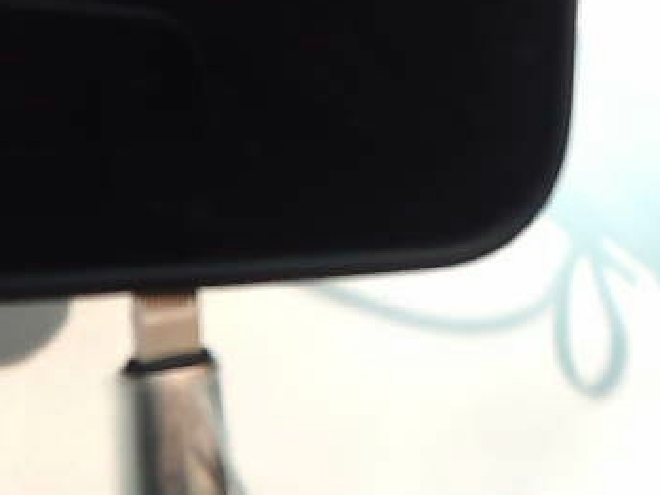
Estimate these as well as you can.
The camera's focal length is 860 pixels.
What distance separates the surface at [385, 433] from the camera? Along the camera's viewing axis, the surface at [385, 433] is 19 centimetres out.
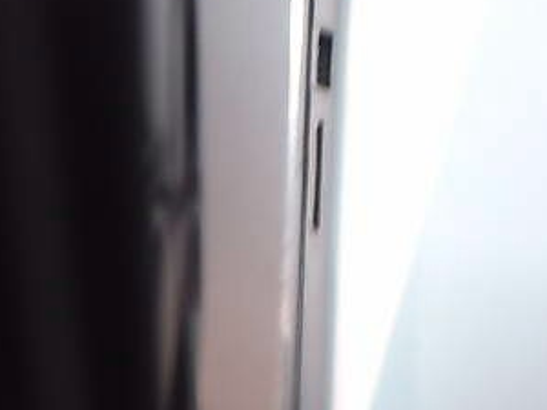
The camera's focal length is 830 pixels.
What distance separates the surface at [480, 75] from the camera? Along the camera's viewing axis, the surface at [480, 75] is 19 centimetres out.
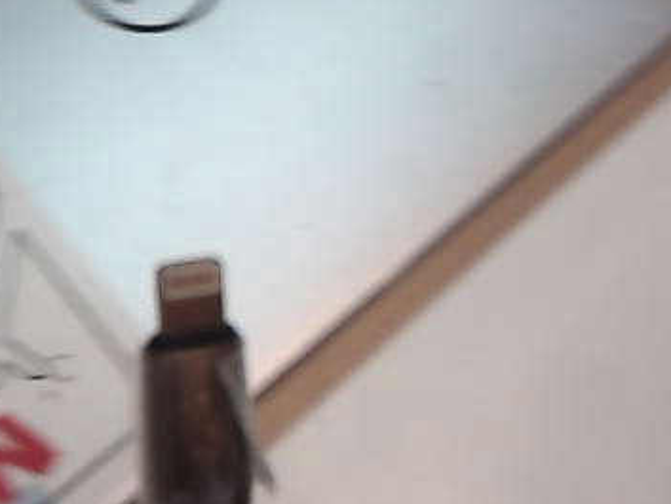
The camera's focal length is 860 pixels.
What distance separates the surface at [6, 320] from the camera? Along the camera's viewing axis, the surface at [6, 320] is 20 centimetres out.
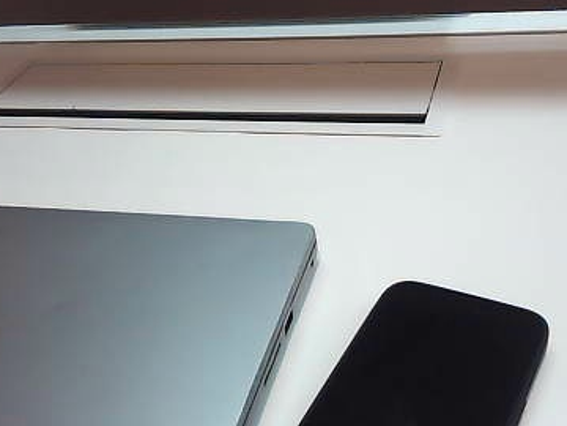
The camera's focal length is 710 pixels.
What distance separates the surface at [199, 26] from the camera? Along the camera's viewing axis, the surface at [199, 26] is 67 centimetres out.
